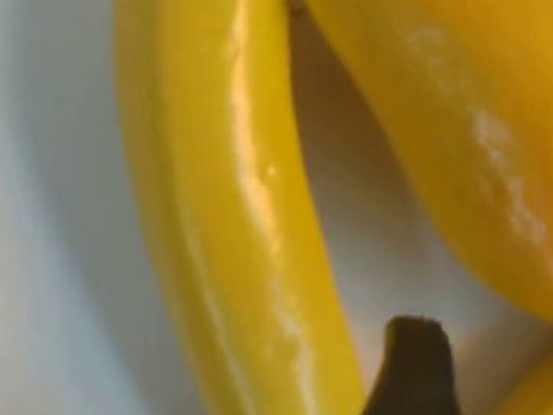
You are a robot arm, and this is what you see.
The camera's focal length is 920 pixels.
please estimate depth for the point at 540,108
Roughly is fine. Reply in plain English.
Along the camera's viewing axis, the point at 540,108 is 18 centimetres out.
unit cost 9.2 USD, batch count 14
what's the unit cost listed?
The unit cost is 9.2 USD.
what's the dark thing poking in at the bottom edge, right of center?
It looks like the tip of a dark gripper finger.
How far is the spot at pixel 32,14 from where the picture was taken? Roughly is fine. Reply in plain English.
The distance from the camera to the spot at pixel 32,14 is 22 centimetres.
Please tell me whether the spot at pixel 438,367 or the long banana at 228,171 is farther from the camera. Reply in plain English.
Seen from the camera, of the spot at pixel 438,367 and the long banana at 228,171 the further one is the long banana at 228,171.
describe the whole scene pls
A glossy yellow banana-shaped item runs down the left-center, with a rounder yellow-orange item at the upper right and a bit of another yellow one in the bottom right corner. They rest on a pale grey-blue surface. A dark fingertip-like part, probably the gripper, sticks up from the bottom edge, and the shot is a bit blurry.
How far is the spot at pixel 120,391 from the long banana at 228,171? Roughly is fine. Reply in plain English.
Measured point to point, the spot at pixel 120,391 and the long banana at 228,171 are 7 centimetres apart.
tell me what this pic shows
A blurry close-up of shiny yellow fruit-like items, including a banana shape, on a pale surface with a dark gripper tip at the bottom.
